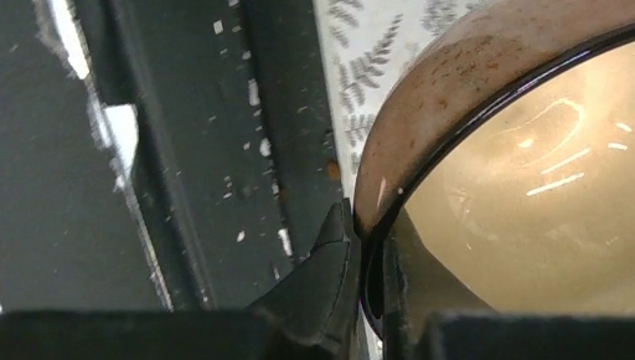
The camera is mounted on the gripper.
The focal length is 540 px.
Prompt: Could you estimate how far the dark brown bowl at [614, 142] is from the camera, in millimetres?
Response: 165

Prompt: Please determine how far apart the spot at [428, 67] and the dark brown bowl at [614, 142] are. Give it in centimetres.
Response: 8.9

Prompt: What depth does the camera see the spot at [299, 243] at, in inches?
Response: 10.5

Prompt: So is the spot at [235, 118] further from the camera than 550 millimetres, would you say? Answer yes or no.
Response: No.

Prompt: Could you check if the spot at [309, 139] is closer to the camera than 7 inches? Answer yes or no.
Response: No.

